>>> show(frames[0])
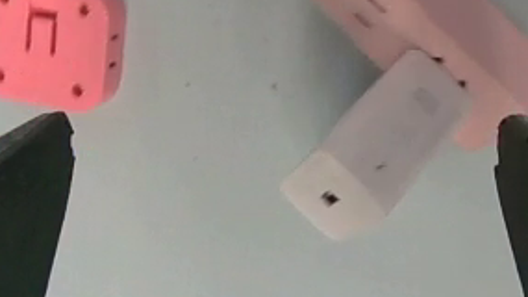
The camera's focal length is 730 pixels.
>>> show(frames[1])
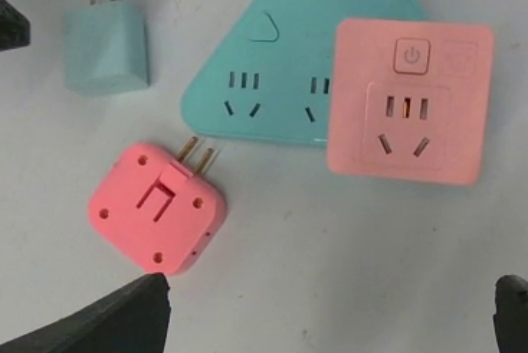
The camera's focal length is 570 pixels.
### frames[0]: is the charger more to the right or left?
right

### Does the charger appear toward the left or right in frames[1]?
left

